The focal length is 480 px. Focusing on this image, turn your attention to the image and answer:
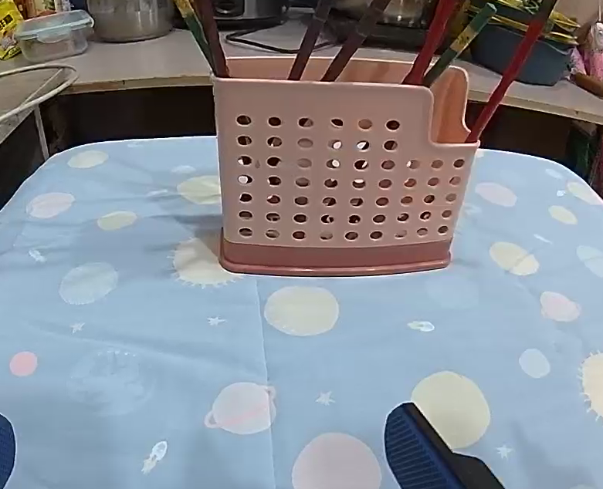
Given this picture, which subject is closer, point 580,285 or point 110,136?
point 580,285

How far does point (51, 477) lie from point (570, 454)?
305 mm

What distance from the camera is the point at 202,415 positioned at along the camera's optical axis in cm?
25.0

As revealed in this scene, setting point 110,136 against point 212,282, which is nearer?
point 212,282

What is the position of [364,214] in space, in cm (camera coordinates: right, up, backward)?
(4.5, 2.1, -33.5)

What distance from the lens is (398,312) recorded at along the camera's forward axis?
1.084ft

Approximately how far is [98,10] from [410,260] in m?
0.78

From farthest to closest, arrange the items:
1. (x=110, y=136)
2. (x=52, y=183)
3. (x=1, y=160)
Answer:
(x=110, y=136) > (x=1, y=160) > (x=52, y=183)

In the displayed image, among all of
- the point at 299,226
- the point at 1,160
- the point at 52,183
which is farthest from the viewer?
the point at 1,160

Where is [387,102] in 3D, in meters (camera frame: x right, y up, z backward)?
(0.056, 0.088, -0.286)

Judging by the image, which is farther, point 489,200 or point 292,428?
point 489,200

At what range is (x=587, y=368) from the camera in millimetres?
295

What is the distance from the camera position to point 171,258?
1.181 ft

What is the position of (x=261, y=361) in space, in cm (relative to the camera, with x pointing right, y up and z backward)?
(-2.4, -7.2, -28.6)

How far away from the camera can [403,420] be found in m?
0.11

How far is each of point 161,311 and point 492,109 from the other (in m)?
0.27

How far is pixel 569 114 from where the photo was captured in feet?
2.44

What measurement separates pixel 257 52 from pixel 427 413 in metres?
0.67

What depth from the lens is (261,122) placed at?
290 mm

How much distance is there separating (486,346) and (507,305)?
2.02 inches

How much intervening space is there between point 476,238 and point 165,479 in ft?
1.07

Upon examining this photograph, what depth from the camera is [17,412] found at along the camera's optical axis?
0.760 ft

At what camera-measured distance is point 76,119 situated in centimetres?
74.2
